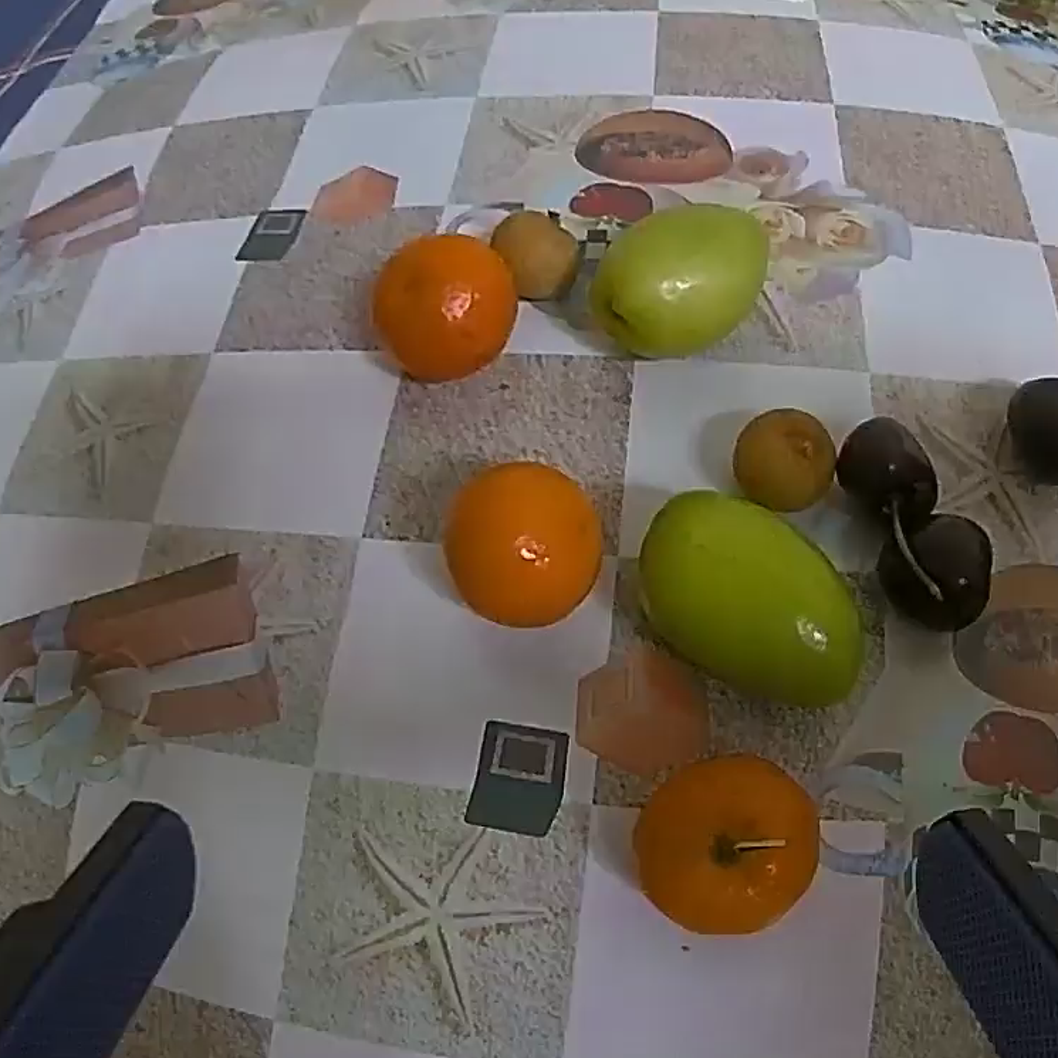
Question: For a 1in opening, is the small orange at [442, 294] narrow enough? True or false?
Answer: False

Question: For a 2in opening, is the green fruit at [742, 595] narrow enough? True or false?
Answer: True

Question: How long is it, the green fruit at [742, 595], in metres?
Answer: 0.053m

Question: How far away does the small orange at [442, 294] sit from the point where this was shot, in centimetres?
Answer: 21.8cm

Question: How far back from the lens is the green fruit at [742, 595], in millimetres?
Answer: 175mm

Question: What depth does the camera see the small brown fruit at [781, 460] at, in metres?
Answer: 0.200m

